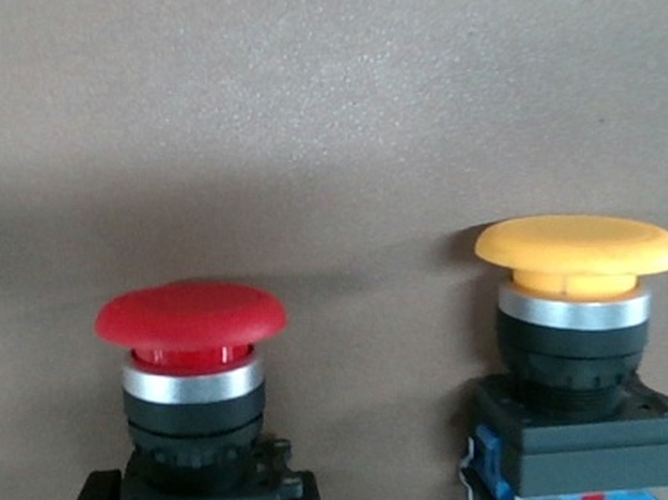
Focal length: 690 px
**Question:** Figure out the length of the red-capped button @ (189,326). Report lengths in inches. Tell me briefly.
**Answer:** 1.4 in end to end.

